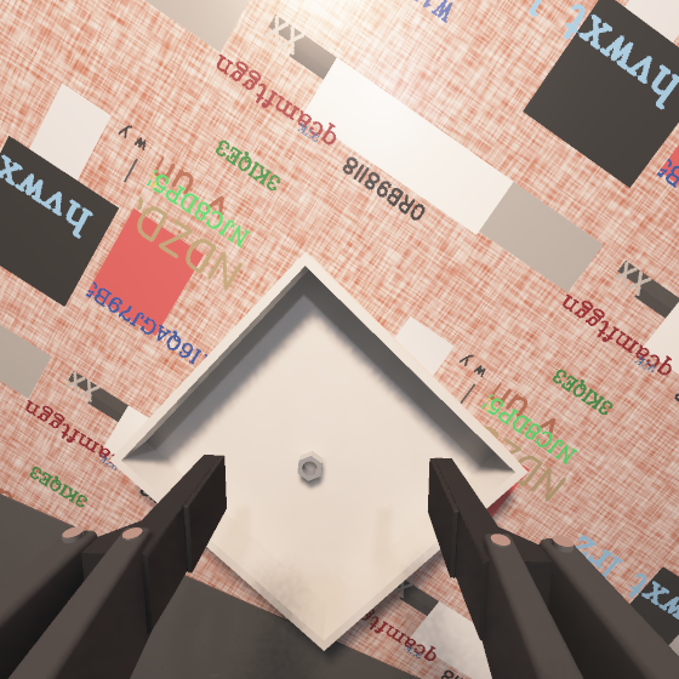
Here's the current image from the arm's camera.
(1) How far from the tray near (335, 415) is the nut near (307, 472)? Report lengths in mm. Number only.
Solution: 44
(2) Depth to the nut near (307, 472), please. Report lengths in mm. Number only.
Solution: 281
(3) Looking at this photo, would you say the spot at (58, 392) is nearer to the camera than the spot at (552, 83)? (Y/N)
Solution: N
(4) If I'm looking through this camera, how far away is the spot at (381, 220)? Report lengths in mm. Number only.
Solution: 263
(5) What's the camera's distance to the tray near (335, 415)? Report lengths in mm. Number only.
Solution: 280
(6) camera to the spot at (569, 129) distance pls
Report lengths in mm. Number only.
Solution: 251
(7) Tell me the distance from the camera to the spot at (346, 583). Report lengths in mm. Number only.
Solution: 298
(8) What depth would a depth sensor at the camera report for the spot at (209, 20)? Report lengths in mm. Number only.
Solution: 249
